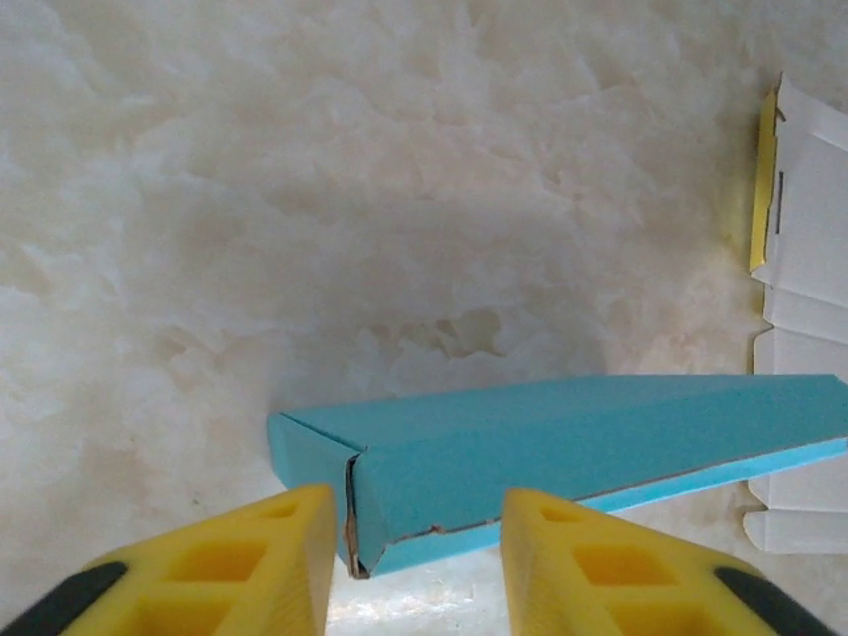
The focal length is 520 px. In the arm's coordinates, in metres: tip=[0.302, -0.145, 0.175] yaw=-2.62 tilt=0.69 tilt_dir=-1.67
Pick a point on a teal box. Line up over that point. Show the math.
Teal box: pixel (425, 467)
Going straight down, the gripper lands at: (348, 472)
Error right in the image ≈ 0.017 m
Error up in the image ≈ 0.002 m
Image right, in the arm's axes = (cos(yaw), sin(yaw)) = (cos(-2.62), sin(-2.62)) = (-0.867, -0.498)
Image up, in the arm's axes = (-sin(yaw), cos(yaw)) = (0.498, -0.867)
Move = error right * image right + error up * image up = 0.017 * (-0.867, -0.498) + 0.002 * (0.498, -0.867) = (-0.014, -0.010) m
New position = tip + move = (0.302, -0.145) + (-0.014, -0.010) = (0.288, -0.155) m
Length of the move = sqrt((-0.014)^2 + (-0.010)^2) = 0.017 m
Lined up before moving (within 0.02 m)? 0.017 < 0.02, so yes
